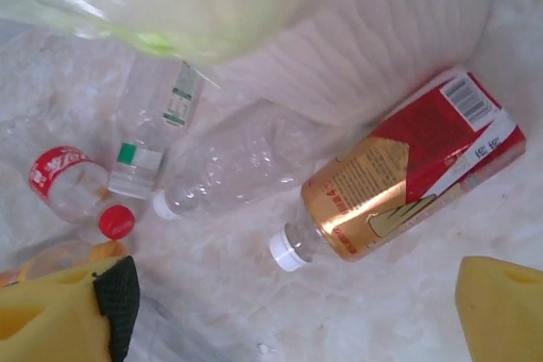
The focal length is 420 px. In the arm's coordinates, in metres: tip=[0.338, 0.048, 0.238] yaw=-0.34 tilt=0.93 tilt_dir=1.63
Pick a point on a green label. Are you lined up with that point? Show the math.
Green label: at (126, 152)
Spot straight below the gripper: (450, 283)
Offset right in the image ≈ -0.268 m
Offset up in the image ≈ 0.118 m
Image right, in the arm's axes = (cos(yaw), sin(yaw)) = (cos(-0.34), sin(-0.34)) = (0.943, -0.333)
Image up, in the arm's axes = (-sin(yaw), cos(yaw)) = (0.333, 0.943)
Move = offset right × image right + offset up × image up = -0.268 × (0.943, -0.333) + 0.118 × (0.333, 0.943) = (-0.213, 0.201) m
Goal = tip + move = (0.338, 0.048) + (-0.213, 0.201) = (0.125, 0.249) m
Distance to move = √((-0.213)² + 0.201²) = 0.293 m
Lined up (within 0.02 m)? 0.293 ≥ 0.02, so no
